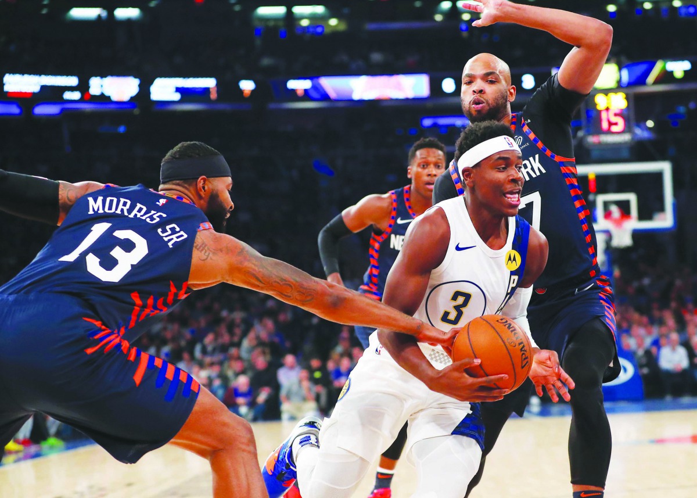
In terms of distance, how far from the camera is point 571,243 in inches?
158

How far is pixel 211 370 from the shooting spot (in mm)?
13867

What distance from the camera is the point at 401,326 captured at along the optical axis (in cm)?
319

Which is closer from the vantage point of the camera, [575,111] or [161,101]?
[575,111]

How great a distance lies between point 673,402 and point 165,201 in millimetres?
11665

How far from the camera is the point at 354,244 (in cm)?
1970

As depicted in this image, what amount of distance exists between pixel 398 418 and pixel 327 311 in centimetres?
76

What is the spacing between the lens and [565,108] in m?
4.14

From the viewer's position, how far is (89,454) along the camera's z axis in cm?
917

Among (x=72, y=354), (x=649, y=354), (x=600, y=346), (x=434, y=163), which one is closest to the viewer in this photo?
(x=72, y=354)

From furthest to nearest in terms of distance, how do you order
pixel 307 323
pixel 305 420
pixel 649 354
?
pixel 307 323 > pixel 649 354 > pixel 305 420

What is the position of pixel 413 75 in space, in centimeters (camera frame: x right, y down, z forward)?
(159, -425, 1791)

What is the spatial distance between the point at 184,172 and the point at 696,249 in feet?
66.4

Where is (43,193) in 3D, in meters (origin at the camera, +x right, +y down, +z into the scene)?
(-1.45, -0.26, 3.46)

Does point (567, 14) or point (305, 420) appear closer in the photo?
point (567, 14)

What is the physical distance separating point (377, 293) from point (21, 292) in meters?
3.89

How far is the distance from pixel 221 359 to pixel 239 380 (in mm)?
1067

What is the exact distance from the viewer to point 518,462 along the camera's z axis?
23.5ft

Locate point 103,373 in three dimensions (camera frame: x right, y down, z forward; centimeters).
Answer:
(-98, 50, 292)

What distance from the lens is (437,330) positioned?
3262 millimetres

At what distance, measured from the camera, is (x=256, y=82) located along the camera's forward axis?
18.2 metres

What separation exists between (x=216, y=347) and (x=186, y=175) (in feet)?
38.7

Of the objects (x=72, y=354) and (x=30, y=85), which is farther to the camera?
(x=30, y=85)
